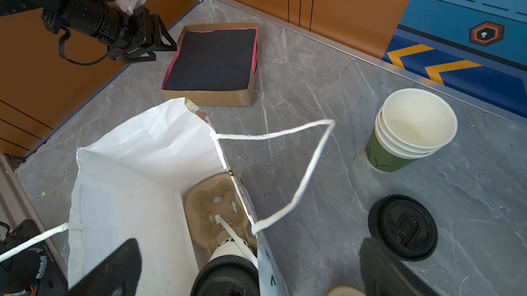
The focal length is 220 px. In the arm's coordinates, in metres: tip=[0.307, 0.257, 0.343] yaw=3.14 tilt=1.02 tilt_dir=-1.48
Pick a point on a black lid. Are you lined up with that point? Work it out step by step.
Black lid: at (400, 221)
Going straight down, the gripper lands at: (265, 257)
Offset right in the picture ≈ 0.187 m
Offset up in the picture ≈ 0.053 m
Picture right, in the arm's axes = (cos(yaw), sin(yaw)) = (cos(3.14), sin(3.14)) = (-1.000, 0.002)
Picture up, in the arm's axes = (-sin(yaw), cos(yaw)) = (-0.002, -1.000)
Move = offset right · picture right + offset up · picture up = 0.187 · (-1.000, 0.002) + 0.053 · (-0.002, -1.000) = (-0.187, -0.053) m
New position = tip + move = (0.307, 0.257) + (-0.187, -0.053) = (0.120, 0.204) m
Distance to move = √((-0.187)² + (-0.053)²) = 0.194 m
Lined up (within 0.02 m)? 0.194 ≥ 0.02, so no
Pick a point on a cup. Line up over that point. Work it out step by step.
Cup: at (416, 121)
Going straight down, the gripper lands at: (265, 257)
Offset right in the picture ≈ 0.203 m
Offset up in the picture ≈ 0.159 m
Picture right, in the arm's axes = (cos(yaw), sin(yaw)) = (cos(3.14), sin(3.14)) = (-1.000, 0.002)
Picture up, in the arm's axes = (-sin(yaw), cos(yaw)) = (-0.002, -1.000)
Move = offset right · picture right + offset up · picture up = 0.203 · (-1.000, 0.002) + 0.159 · (-0.002, -1.000) = (-0.203, -0.159) m
New position = tip + move = (0.307, 0.257) + (-0.203, -0.159) = (0.104, 0.098) m
Distance to move = √((-0.203)² + (-0.159)²) = 0.258 m
Lined up before the move (within 0.02 m)? 0.258 ≥ 0.02, so no
